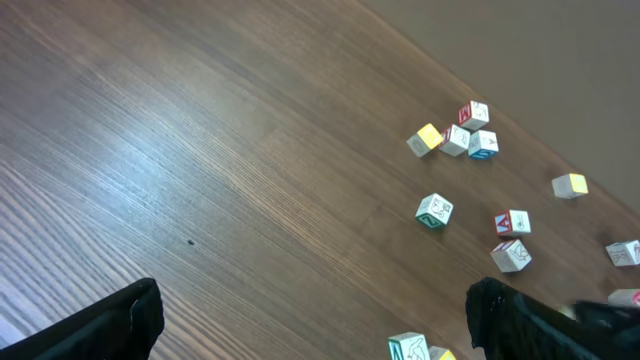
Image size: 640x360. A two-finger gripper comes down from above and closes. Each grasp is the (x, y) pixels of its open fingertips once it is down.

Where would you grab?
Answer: [[418, 127], [425, 162]]

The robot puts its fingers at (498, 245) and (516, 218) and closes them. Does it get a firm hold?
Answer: No

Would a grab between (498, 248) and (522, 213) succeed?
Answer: No

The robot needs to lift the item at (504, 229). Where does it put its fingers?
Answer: [[490, 218], [520, 239]]

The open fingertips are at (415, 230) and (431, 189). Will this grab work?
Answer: Yes

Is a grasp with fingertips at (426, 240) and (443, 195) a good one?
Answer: Yes

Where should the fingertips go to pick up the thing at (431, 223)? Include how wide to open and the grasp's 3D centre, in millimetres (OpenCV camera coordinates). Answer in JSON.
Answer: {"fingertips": [[413, 198], [446, 228]], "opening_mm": 59, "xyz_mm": [143, 42, 424]}

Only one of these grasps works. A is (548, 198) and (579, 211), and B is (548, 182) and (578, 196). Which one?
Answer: B

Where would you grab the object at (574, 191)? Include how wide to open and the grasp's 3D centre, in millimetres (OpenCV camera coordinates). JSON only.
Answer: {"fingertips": [[563, 172], [563, 205]], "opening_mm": 62, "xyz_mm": [385, 12, 509]}

